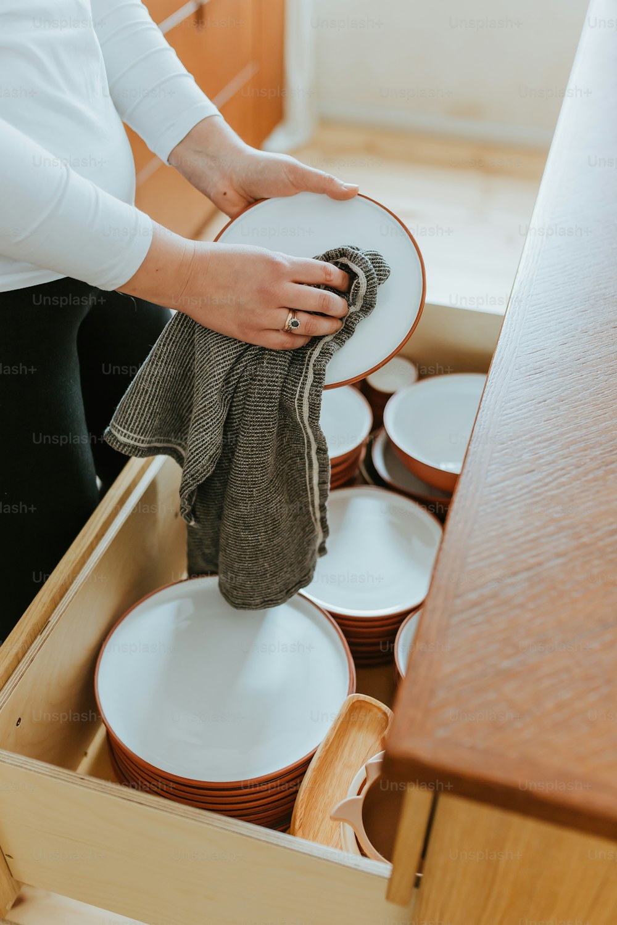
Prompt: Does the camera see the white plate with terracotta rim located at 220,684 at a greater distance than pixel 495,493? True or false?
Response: True

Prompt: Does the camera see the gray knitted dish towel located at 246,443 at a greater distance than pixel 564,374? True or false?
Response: True

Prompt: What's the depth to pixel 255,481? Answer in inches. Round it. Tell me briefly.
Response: The z-distance from the camera to pixel 255,481 is 42 inches.

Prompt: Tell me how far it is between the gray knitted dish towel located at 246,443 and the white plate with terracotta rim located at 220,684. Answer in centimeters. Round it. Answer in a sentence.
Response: The real-world distance between the gray knitted dish towel located at 246,443 and the white plate with terracotta rim located at 220,684 is approximately 27 centimeters.

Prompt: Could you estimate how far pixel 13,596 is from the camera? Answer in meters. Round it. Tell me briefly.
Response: Looking through the camera, pixel 13,596 is about 1.20 meters away.

